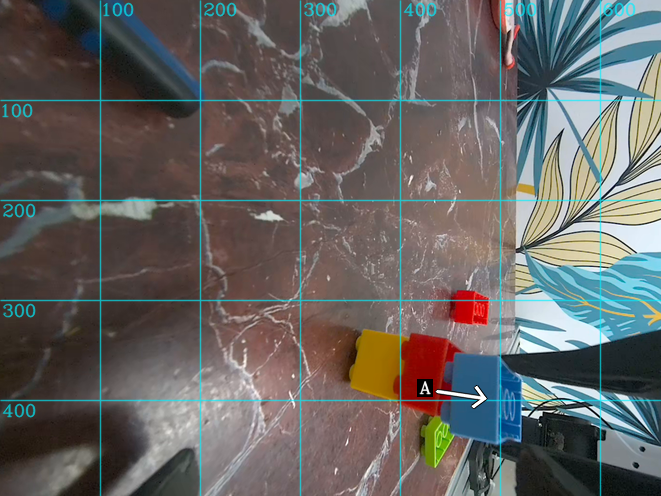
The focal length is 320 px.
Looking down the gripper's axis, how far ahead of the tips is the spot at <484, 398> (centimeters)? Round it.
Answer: 3 centimeters.
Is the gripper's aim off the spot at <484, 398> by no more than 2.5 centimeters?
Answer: No.
